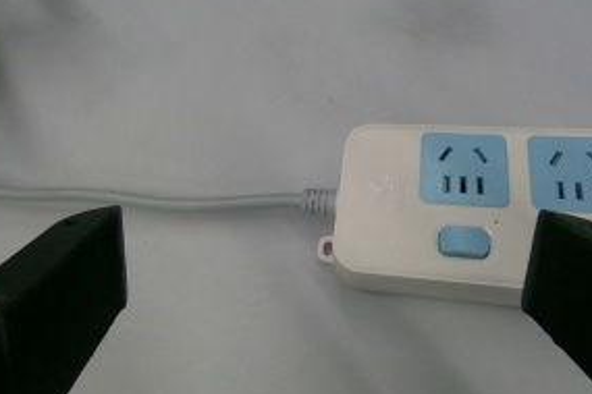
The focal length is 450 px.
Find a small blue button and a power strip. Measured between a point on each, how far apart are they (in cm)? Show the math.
Small blue button: at (464, 241), depth ≈ 17.0 cm
Power strip: at (447, 187), depth ≈ 18.3 cm
Difference in the image plane ≈ 2.1 cm
Depth difference = 18.3 − 17.0 = 1.3 cm
Distance = √(difference in the image plane² + depth difference²) = √(2.1² + 1.3²) = 2.5 cm
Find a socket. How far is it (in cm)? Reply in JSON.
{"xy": [580, 181], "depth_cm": 17.3}
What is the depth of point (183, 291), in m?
0.22
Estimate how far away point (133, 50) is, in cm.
30.4
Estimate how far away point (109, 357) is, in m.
0.21
